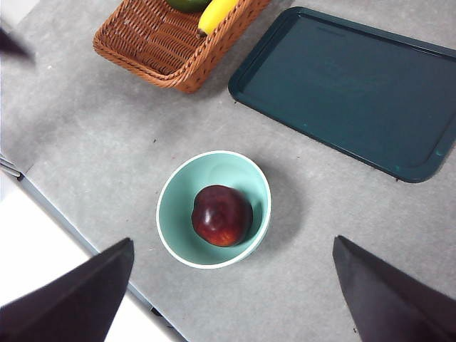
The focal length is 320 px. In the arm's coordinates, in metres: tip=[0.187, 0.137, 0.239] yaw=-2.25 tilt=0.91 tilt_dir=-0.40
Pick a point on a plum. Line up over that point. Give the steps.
Plum: at (221, 214)
Where the gripper would land: (308, 304)
Offset right in the picture ≈ -0.067 m
Offset up in the picture ≈ 0.075 m
Picture right, in the arm's axes = (cos(yaw), sin(yaw)) = (cos(-2.25), sin(-2.25)) = (-0.628, -0.778)
Picture up, in the arm's axes = (-sin(yaw), cos(yaw)) = (0.778, -0.628)
Move = offset right * picture right + offset up * picture up = -0.067 * (-0.628, -0.778) + 0.075 * (0.778, -0.628) = (0.100, 0.005) m
Goal = tip + move = (0.187, 0.137) + (0.100, 0.005) = (0.287, 0.142) m
Distance to move = sqrt(0.100^2 + 0.005^2) = 0.100 m
Lined up to begin with (within 0.02 m)? 0.100 >= 0.02, so no
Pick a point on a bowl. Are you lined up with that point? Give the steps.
Bowl: at (171, 192)
Where the gripper would land: (308, 304)
Offset right in the picture ≈ -0.133 m
Offset up in the picture ≈ 0.114 m
Picture right, in the arm's axes = (cos(yaw), sin(yaw)) = (cos(-2.25), sin(-2.25)) = (-0.628, -0.778)
Picture up, in the arm's axes = (-sin(yaw), cos(yaw)) = (0.778, -0.628)
Move = offset right * picture right + offset up * picture up = -0.133 * (-0.628, -0.778) + 0.114 * (0.778, -0.628) = (0.172, 0.032) m
Goal = tip + move = (0.187, 0.137) + (0.172, 0.032) = (0.359, 0.169) m
Distance to move = sqrt(0.172^2 + 0.032^2) = 0.175 m
Lined up (within 0.02 m)? 0.175 >= 0.02, so no
